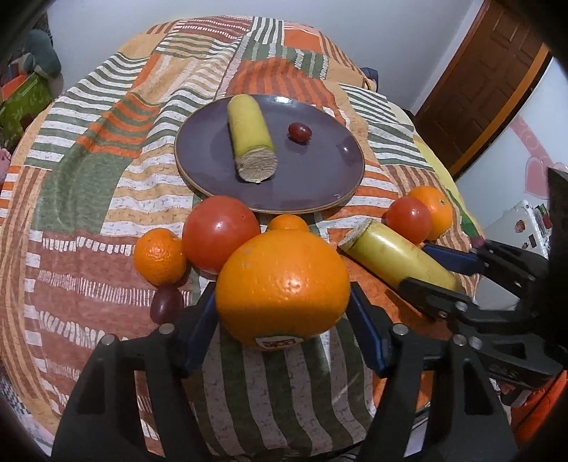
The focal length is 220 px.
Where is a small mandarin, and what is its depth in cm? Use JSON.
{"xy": [160, 256], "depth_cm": 11.1}
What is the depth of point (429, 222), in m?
0.171
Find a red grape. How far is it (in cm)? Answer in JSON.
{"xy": [300, 133], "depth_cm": 21.8}
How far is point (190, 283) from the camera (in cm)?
13.1
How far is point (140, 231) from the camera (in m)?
0.139
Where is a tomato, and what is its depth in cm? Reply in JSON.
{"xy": [220, 236], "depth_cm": 11.3}
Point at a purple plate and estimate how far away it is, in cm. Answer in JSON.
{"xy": [320, 184], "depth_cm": 19.7}
